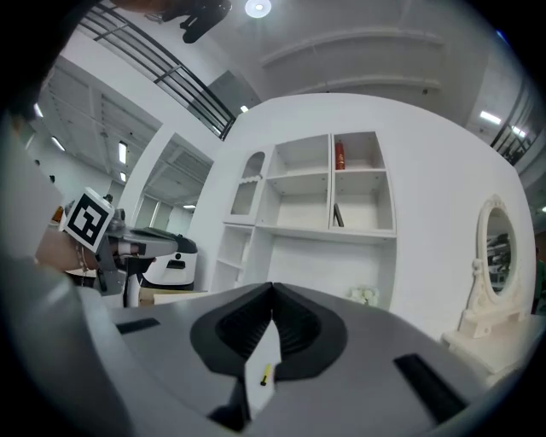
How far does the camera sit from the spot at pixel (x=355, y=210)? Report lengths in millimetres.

~719 mm

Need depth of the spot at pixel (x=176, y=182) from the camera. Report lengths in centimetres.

~322.5 cm

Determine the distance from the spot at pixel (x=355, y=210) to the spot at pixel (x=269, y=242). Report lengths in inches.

~23.6 in

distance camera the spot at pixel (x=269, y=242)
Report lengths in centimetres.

~86.9 cm

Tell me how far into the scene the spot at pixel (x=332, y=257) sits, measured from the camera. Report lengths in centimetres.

~71.1 cm

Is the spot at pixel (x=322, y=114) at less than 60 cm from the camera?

No

